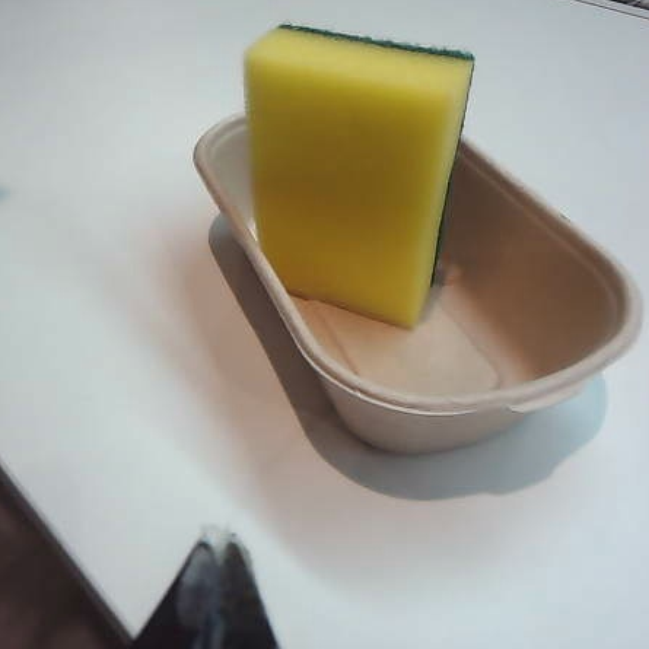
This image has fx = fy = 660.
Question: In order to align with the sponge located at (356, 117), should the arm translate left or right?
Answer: right

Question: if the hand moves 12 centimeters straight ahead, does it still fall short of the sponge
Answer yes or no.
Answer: yes

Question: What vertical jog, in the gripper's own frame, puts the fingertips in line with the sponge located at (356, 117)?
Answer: up 2.1 centimeters

